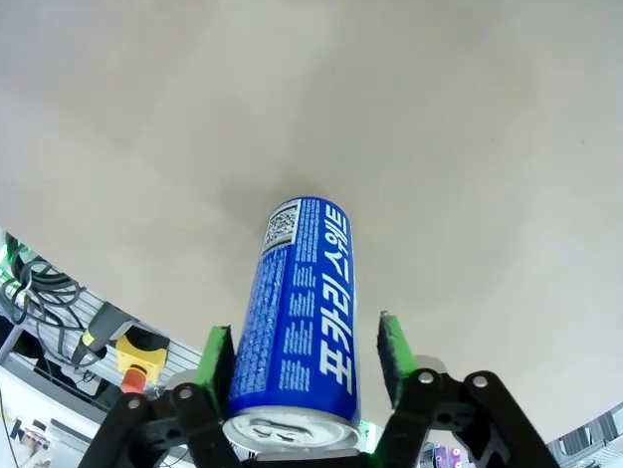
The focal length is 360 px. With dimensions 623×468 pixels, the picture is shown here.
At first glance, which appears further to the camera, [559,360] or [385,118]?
[559,360]

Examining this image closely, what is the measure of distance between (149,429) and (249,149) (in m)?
0.147

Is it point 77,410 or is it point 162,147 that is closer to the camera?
point 162,147

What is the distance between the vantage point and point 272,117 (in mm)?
178

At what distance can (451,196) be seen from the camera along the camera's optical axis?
0.659 feet

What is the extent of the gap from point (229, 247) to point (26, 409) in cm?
89.6

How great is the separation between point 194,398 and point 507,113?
0.638ft

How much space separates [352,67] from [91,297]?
47.7 centimetres

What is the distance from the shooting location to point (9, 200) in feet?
0.703

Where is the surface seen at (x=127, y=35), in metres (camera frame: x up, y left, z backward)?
(0.105, 0.096, -0.150)

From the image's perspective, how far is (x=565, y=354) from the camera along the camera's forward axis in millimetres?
302

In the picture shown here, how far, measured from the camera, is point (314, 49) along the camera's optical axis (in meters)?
0.156

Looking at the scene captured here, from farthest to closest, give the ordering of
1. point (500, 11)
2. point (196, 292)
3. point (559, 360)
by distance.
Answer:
point (559, 360) → point (196, 292) → point (500, 11)

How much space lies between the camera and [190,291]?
0.853 ft

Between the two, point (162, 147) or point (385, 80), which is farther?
point (162, 147)

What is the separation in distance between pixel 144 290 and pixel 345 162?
0.617 ft

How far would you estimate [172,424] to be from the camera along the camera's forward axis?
88mm

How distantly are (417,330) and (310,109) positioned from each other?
194 mm

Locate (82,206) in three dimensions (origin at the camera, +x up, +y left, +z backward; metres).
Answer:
(0.020, 0.162, -0.217)

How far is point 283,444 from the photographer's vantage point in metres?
0.105

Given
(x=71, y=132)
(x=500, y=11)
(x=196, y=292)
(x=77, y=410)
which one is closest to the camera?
(x=500, y=11)

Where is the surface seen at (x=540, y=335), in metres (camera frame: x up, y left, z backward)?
(-0.094, -0.217, -0.280)

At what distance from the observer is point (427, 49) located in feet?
0.498
